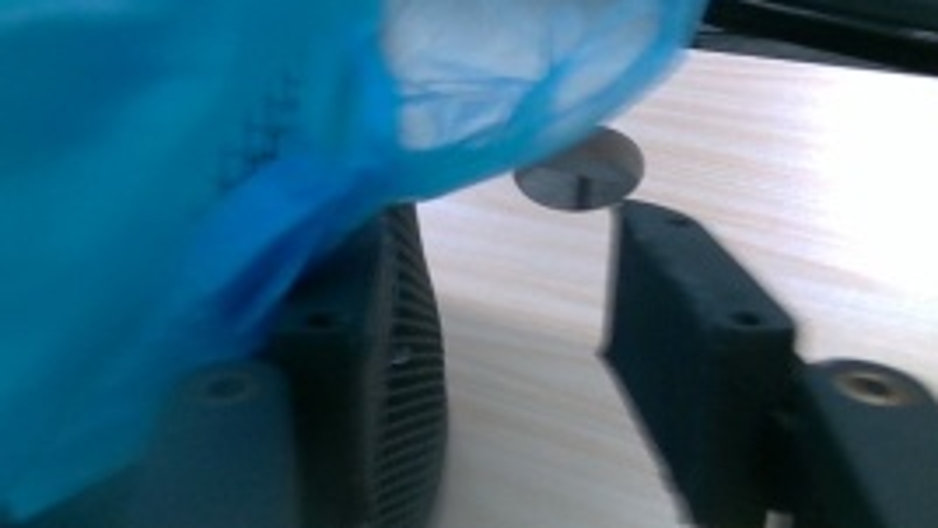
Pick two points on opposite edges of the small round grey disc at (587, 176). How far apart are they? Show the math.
Physical span ≈ 4.5 cm
Endpoints: (537, 202), (637, 152)
Span in the image = √((637 - 537)² + (202 - 152)²) = 112 px
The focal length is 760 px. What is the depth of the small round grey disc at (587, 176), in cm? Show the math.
Distance from the camera = focal length × physical span / span in the image = 760 × 4.5 / 112 = 30.5 cm
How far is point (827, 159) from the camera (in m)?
0.28
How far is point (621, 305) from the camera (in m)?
0.10
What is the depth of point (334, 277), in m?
0.09
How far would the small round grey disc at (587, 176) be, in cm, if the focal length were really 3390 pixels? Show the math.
Distance from the camera = focal length × physical span / span in the image = 3390 × 4.5 / 112 = 136.2 cm
